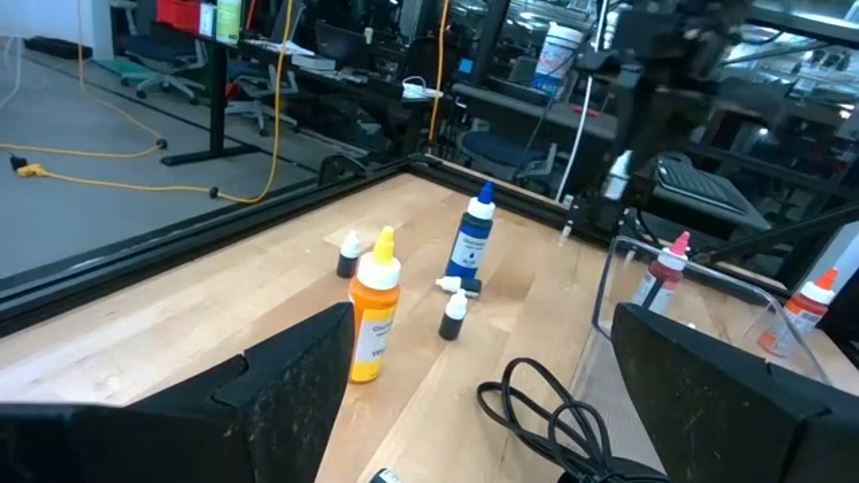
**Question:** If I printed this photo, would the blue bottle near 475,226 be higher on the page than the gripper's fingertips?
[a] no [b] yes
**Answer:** b

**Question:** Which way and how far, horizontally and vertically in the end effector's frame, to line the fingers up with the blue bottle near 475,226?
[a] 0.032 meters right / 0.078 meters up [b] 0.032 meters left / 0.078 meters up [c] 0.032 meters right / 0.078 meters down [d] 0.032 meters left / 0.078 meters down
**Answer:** c

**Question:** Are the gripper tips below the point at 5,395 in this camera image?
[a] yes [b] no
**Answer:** b

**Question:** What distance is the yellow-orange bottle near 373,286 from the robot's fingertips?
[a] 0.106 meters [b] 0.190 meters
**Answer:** b

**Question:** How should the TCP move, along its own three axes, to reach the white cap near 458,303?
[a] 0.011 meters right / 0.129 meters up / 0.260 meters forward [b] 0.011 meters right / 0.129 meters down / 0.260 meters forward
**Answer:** b

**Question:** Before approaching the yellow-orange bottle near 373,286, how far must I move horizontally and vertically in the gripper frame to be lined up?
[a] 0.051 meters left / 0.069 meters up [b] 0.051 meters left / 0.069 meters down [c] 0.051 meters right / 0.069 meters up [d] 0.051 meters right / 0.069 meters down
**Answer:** b

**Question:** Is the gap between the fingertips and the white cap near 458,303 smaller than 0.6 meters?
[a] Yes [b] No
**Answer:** a

